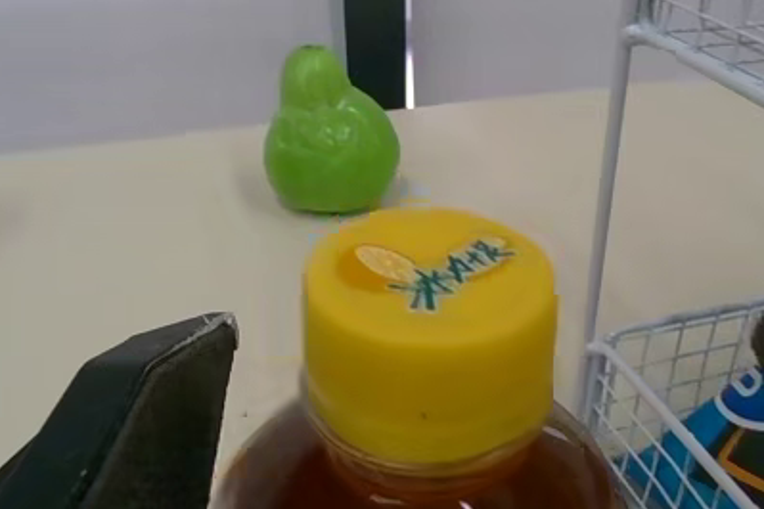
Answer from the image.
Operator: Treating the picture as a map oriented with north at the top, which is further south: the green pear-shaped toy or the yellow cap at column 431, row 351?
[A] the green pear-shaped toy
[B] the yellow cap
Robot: B
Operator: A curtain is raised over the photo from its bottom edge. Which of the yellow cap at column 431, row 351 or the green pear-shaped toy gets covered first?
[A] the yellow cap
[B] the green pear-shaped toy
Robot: A
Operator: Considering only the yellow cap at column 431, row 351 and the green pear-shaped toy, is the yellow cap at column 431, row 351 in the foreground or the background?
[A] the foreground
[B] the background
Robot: A
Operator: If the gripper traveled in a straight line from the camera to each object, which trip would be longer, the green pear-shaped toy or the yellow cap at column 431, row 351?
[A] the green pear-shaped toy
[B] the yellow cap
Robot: A
